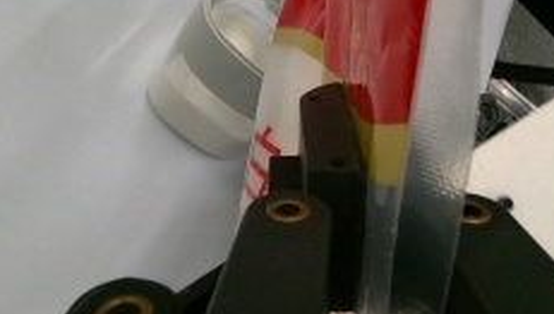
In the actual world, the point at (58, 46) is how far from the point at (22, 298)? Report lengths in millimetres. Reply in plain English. roughly 136mm
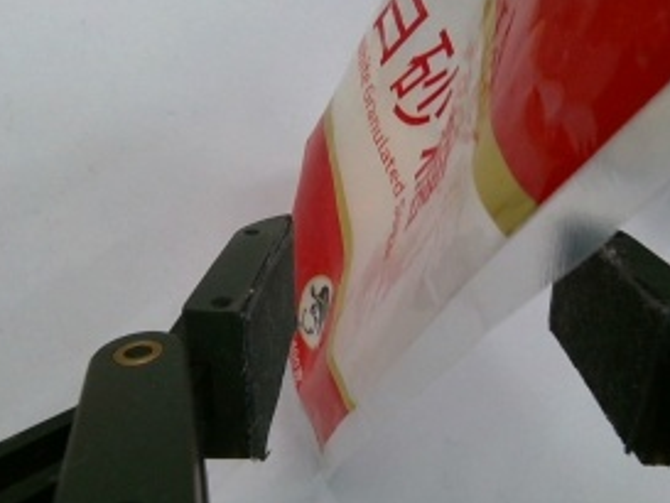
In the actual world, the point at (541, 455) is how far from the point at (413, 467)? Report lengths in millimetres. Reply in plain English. roughly 52mm
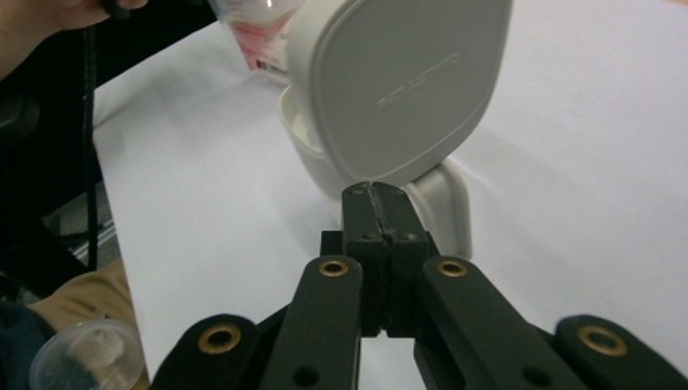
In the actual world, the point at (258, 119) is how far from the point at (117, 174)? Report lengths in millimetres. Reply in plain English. roughly 165mm
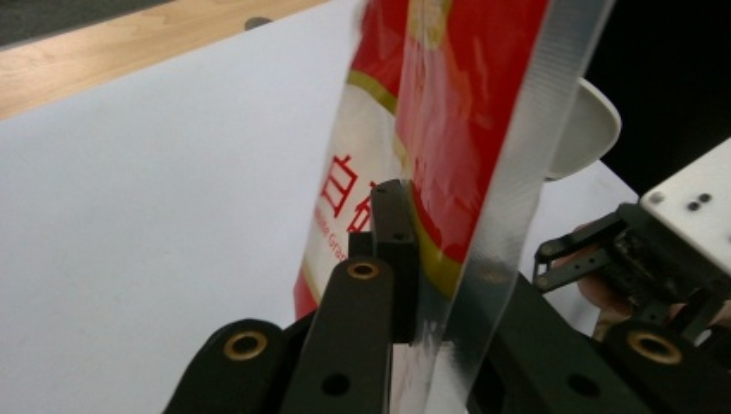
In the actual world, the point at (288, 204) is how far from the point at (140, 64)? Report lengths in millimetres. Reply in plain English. roughly 211mm
